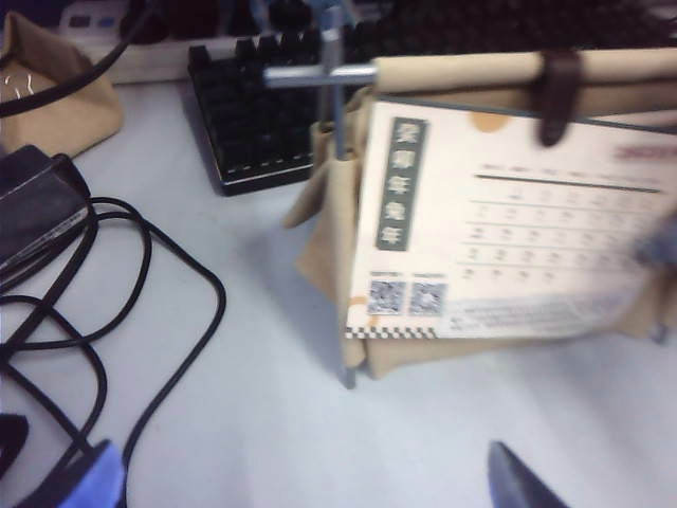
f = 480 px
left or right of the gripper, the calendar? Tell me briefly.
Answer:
Looks like right.
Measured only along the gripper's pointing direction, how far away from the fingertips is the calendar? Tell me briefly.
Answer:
13.5 cm from the fingertips.
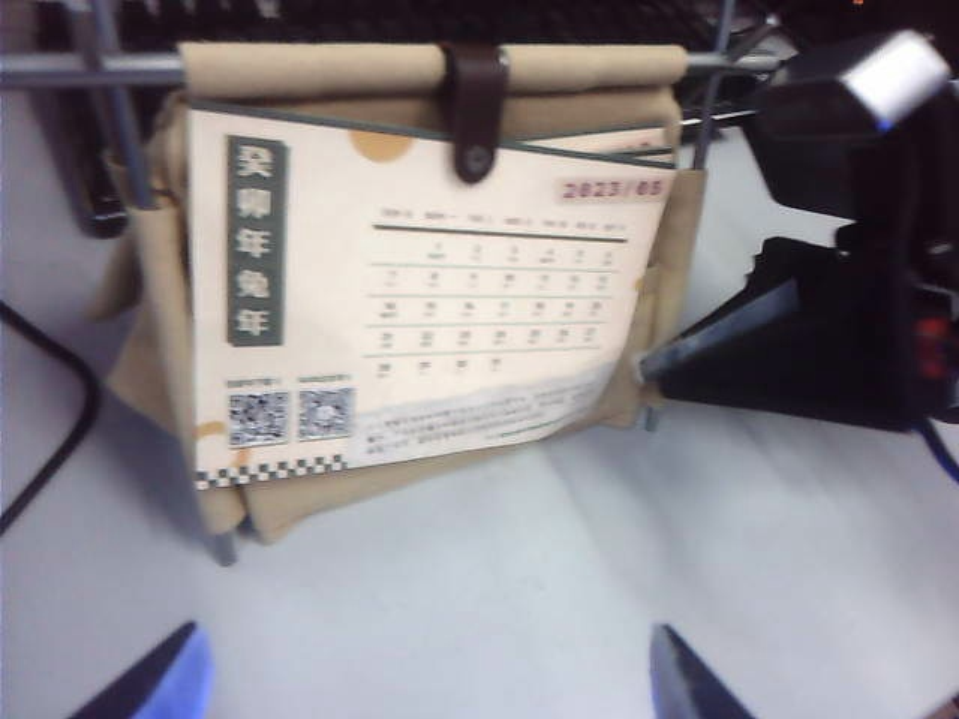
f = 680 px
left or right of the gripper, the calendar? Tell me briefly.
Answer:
Looks like left.
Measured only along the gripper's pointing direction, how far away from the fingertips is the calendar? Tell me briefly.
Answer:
12.9 cm from the fingertips.
